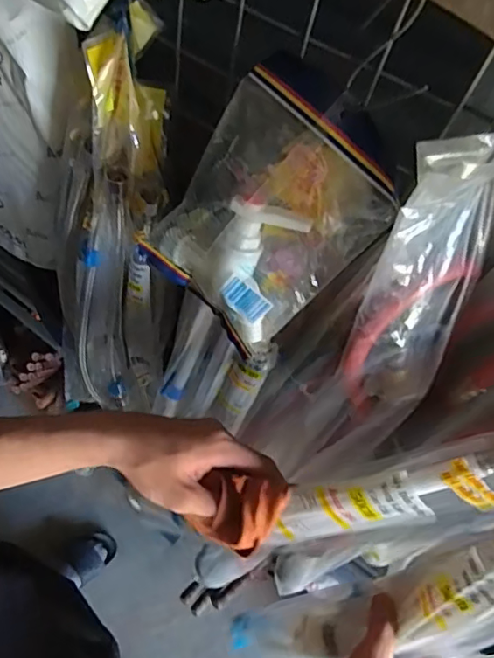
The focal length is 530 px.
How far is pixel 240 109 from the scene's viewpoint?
368 mm

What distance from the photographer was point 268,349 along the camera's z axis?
0.472m

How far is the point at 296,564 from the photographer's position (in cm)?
66.7

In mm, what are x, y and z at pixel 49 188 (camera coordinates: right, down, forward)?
(-229, -159, 564)

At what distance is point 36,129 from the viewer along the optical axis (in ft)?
1.644

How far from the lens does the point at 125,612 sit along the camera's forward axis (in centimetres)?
135.5

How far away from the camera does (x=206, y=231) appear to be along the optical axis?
38.3cm

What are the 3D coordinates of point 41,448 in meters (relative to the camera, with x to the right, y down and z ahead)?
(-0.174, 0.100, 0.410)

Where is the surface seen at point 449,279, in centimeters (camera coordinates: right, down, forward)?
(11.5, -3.0, 35.2)

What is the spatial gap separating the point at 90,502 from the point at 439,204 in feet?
4.533

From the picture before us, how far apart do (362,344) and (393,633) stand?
0.246 metres

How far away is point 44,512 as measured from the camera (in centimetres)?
140.9

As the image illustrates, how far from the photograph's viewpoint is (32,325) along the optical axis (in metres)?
1.382

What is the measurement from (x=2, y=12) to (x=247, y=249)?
28.7cm

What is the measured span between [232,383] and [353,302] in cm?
19.6

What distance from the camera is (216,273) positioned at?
39.4cm
